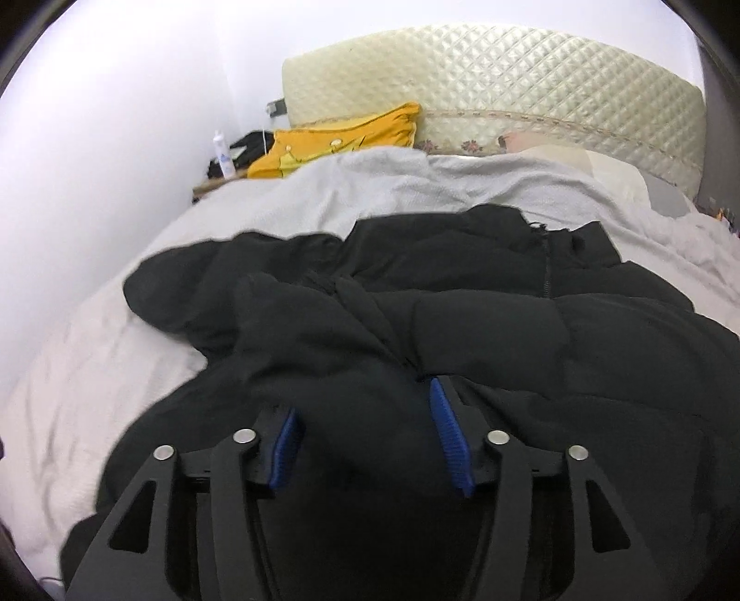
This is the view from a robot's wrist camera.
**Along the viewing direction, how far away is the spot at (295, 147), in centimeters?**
Approximately 87.8 cm.

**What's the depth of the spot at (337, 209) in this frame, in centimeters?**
Maybe 46.7 cm.

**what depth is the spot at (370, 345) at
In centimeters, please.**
Looks like 14.4 cm.

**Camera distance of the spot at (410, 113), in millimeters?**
Roughly 760 mm.

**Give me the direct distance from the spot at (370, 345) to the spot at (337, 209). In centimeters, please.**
I'd say 37.7 cm.

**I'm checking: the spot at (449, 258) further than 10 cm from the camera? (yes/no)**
yes

